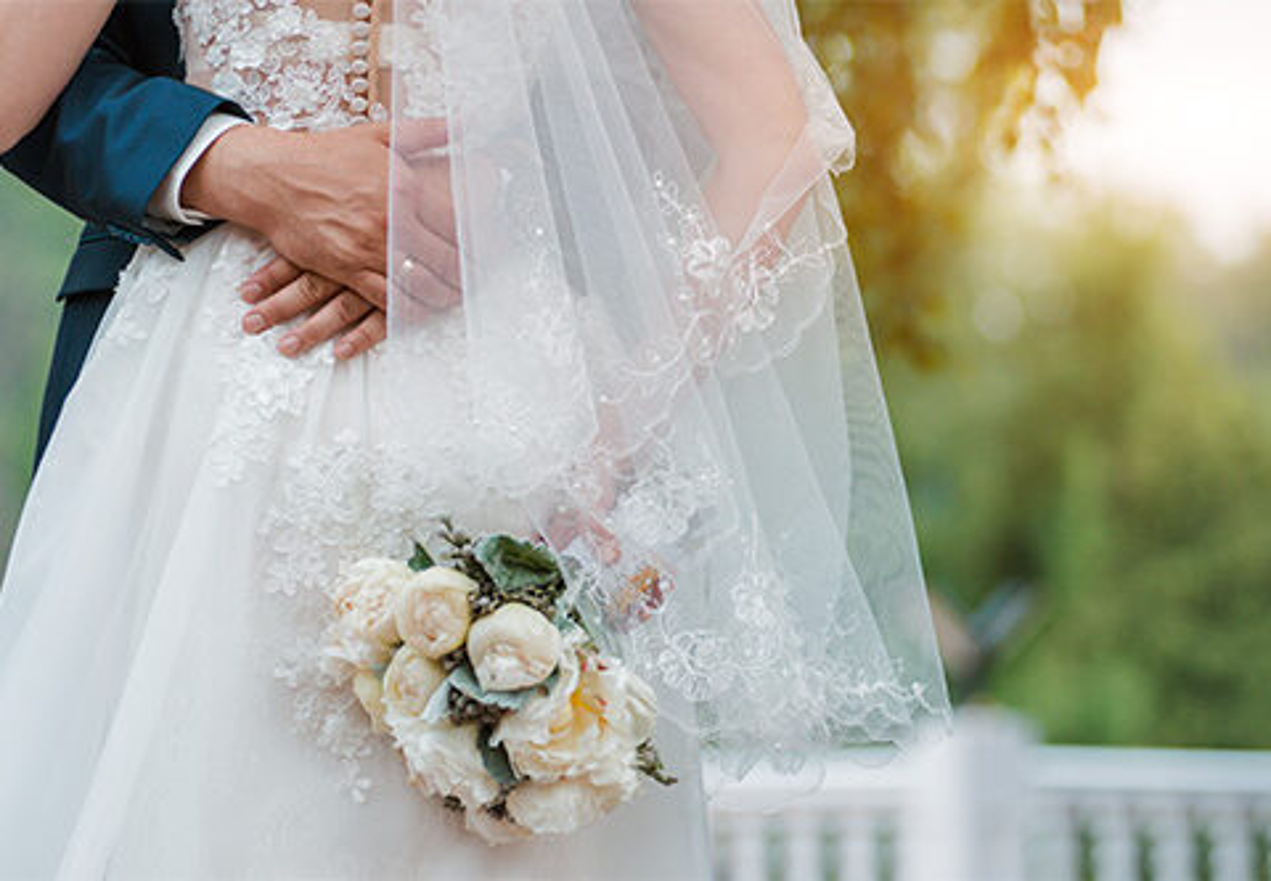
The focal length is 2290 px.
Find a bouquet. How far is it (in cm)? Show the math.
Location: (493, 686)
Endpoints: (358, 562), (620, 802)
Apparent size = √((620 - 358)² + (802 - 562)²) = 355 px
True size ≈ 21.9 cm
Depth = focal length · true size / apparent size = 2290 · 21.9 / 355 = 141.3 cm
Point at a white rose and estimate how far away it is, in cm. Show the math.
Location: (583, 726)
Endpoints: (509, 755), (652, 697)
Apparent size = √((652 - 509)² + (755 - 697)²) = 154 px
True size ≈ 9.5 cm
Depth = focal length · true size / apparent size = 2290 · 9.5 / 154 = 141.3 cm
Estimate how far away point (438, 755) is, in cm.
139.7
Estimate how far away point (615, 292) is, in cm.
149.0
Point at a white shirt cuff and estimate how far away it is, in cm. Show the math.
Location: (184, 167)
Endpoints: (162, 218), (221, 115)
Apparent size = √((221 - 162)² + (218 - 115)²) = 119 px
True size ≈ 8.1 cm
Depth = focal length · true size / apparent size = 2290 · 8.1 / 119 = 155.9 cm
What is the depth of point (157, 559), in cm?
149.0
